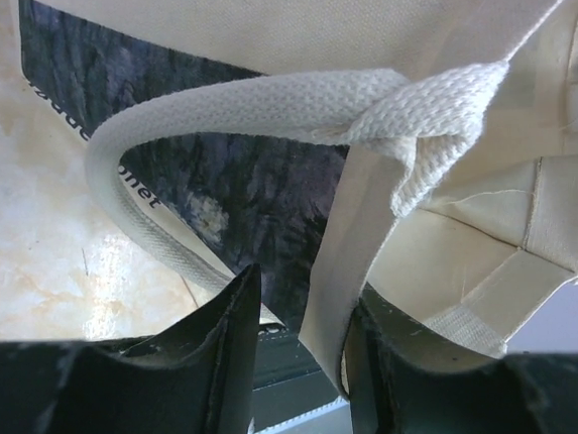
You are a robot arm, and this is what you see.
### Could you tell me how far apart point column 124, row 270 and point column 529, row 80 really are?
33.9 centimeters

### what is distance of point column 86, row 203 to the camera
26.8 centimeters

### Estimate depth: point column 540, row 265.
21.9 centimeters

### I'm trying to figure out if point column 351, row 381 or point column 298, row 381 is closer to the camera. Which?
point column 351, row 381

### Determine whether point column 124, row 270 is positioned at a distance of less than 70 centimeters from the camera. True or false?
true

